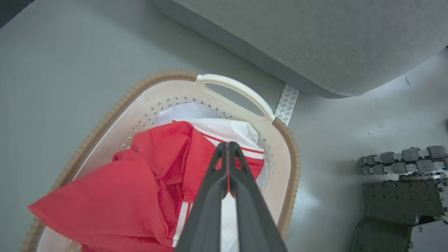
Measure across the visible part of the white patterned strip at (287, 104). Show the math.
Physical size ≈ 4.2 cm
Endpoints: (278, 101), (294, 107)
Size in the image = √((294 − 278)² + (107 − 101)²) = 17 px
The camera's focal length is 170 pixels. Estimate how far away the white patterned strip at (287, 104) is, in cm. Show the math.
Distance from the camera = focal length × physical size / size in the image = 170 × 4.2 / 17 = 42.0 cm
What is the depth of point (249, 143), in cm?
25.7
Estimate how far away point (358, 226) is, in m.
0.342
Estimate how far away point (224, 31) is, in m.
0.303
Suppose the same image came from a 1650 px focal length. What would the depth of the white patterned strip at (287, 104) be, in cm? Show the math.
Distance from the camera = focal length × physical size / size in the image = 1650 × 4.2 / 17 = 407.6 cm
